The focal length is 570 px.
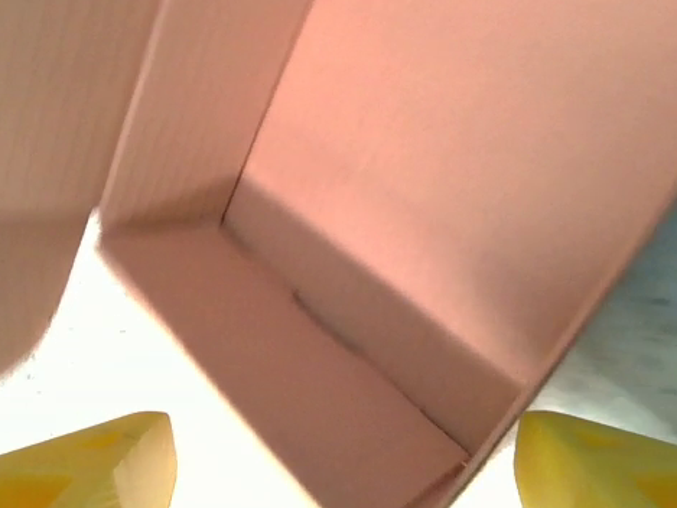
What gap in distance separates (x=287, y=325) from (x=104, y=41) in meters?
0.08

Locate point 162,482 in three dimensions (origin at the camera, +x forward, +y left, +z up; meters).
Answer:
(0.090, 0.028, -0.036)

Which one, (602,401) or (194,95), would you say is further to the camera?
(194,95)

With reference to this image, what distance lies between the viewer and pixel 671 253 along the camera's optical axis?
0.10m

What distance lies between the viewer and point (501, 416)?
0.12 m

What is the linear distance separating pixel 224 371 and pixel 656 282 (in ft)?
0.29

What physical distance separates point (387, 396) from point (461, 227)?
0.142ft

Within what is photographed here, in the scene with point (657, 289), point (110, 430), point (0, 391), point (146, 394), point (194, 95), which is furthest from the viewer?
point (0, 391)

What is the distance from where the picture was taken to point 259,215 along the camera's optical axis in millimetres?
158

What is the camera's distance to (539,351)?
11.7 cm

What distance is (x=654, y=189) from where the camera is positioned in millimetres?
102

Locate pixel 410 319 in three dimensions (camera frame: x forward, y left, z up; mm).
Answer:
(134, -17, -15)

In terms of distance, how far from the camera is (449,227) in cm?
12.6

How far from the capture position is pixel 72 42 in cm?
10.4

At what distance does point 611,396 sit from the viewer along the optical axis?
0.11 meters

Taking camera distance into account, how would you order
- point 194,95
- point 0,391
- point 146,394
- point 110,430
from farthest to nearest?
point 0,391 → point 146,394 → point 194,95 → point 110,430

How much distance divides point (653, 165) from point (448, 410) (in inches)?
2.64

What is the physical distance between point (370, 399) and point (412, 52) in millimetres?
80

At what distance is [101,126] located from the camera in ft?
0.39

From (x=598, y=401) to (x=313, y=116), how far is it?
0.304 ft

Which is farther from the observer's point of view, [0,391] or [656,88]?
[0,391]

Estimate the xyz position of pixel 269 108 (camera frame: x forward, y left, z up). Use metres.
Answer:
(0.153, 0.019, 0.040)

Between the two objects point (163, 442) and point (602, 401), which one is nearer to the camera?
point (163, 442)
